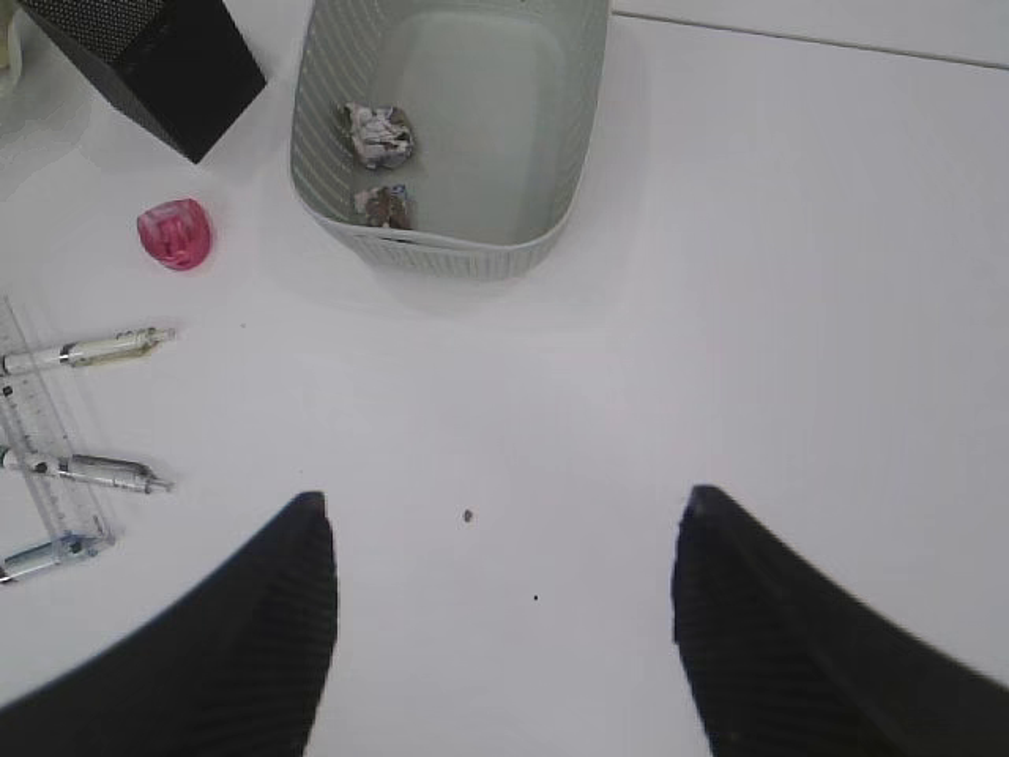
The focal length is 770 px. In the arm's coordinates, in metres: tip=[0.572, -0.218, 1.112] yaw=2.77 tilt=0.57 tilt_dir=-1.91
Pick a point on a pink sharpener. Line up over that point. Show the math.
Pink sharpener: at (177, 235)
Going straight down, the gripper lands at: (499, 475)
Error right in the image ~ -0.191 m
Error up in the image ~ 0.143 m
Image right, in the arm's axes = (cos(yaw), sin(yaw)) = (cos(2.77), sin(2.77)) = (-0.932, 0.363)
Image up, in the arm's axes = (-sin(yaw), cos(yaw)) = (-0.363, -0.932)
Move = error right * image right + error up * image up = -0.191 * (-0.932, 0.363) + 0.143 * (-0.363, -0.932) = (0.126, -0.203) m
Target = tip + move = (0.572, -0.218) + (0.126, -0.203) = (0.698, -0.421) m
Length of the move = sqrt(0.126**2 + (-0.203)**2) = 0.239 m
Lined up before moving (within 0.02 m)? 0.239 >= 0.02, so no
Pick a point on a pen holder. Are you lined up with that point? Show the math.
Pen holder: at (169, 62)
Going straight down, the gripper lands at: (499, 475)
Error right in the image ~ -0.177 m
Error up in the image ~ 0.222 m
Image right, in the arm's axes = (cos(yaw), sin(yaw)) = (cos(2.77), sin(2.77)) = (-0.932, 0.363)
Image up, in the arm's axes = (-sin(yaw), cos(yaw)) = (-0.363, -0.932)
Move = error right * image right + error up * image up = -0.177 * (-0.932, 0.363) + 0.222 * (-0.363, -0.932) = (0.084, -0.271) m
Target = tip + move = (0.572, -0.218) + (0.084, -0.271) = (0.656, -0.489) m
Length of the move = sqrt(0.084**2 + (-0.271)**2) = 0.284 m
Lined up (within 0.02 m)? 0.284 >= 0.02, so no
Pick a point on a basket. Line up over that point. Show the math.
Basket: at (492, 79)
Going straight down, the gripper lands at: (499, 475)
Error right in the image ~ -0.003 m
Error up in the image ~ 0.252 m
Image right, in the arm's axes = (cos(yaw), sin(yaw)) = (cos(2.77), sin(2.77)) = (-0.932, 0.363)
Image up, in the arm's axes = (-sin(yaw), cos(yaw)) = (-0.363, -0.932)
Move = error right * image right + error up * image up = -0.003 * (-0.932, 0.363) + 0.252 * (-0.363, -0.932) = (-0.089, -0.236) m
Target = tip + move = (0.572, -0.218) + (-0.089, -0.236) = (0.483, -0.454) m
Length of the move = sqrt((-0.089)**2 + (-0.236)**2) = 0.252 m
Lined up before moving (within 0.02 m)? 0.252 >= 0.02, so no
